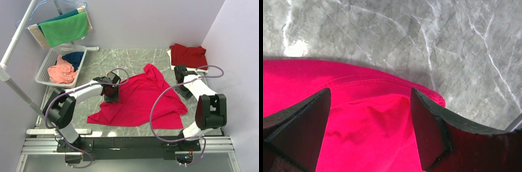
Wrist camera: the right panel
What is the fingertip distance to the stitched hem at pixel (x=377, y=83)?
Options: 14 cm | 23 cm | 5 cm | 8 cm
5 cm
